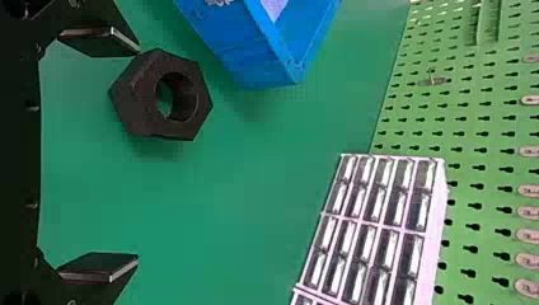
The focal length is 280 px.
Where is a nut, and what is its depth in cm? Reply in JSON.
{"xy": [155, 66], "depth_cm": 26.0}
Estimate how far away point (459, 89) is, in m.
0.79
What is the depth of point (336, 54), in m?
0.66
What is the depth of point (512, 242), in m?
0.54
